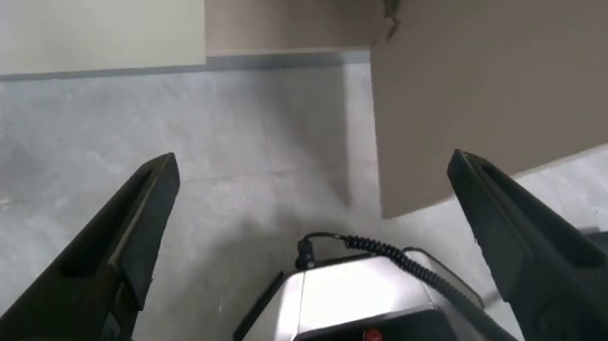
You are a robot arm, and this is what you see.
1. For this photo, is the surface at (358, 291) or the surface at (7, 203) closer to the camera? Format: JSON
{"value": "surface at (358, 291)"}
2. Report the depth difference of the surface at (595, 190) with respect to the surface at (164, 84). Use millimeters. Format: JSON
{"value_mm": 198}
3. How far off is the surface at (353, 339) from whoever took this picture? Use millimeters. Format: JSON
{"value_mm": 542}
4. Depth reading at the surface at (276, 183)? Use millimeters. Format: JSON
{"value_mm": 836}
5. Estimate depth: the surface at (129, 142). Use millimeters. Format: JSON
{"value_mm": 781}
